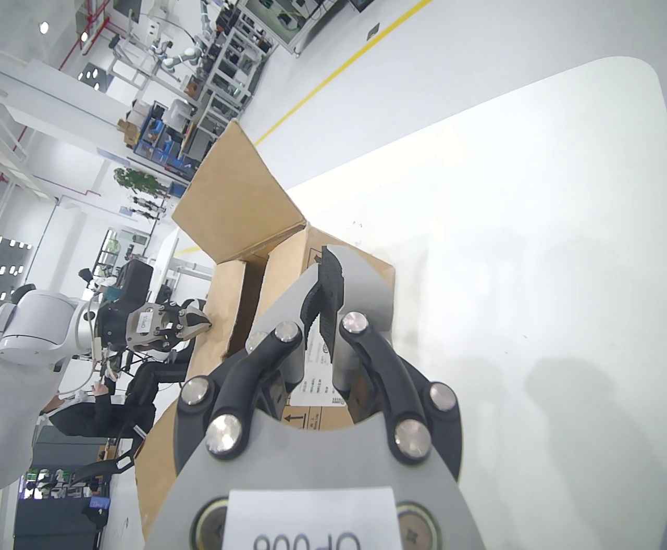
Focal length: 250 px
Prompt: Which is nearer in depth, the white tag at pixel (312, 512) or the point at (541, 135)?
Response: the white tag at pixel (312, 512)

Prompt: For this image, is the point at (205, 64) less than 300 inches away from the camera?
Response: yep

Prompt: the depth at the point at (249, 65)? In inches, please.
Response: approximately 154.4 inches

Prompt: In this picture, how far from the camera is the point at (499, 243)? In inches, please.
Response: approximately 10.4 inches

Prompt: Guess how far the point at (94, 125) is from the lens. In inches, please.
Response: approximately 152.8 inches

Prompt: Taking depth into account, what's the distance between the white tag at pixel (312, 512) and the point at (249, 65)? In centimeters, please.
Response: approximately 521.8 centimeters

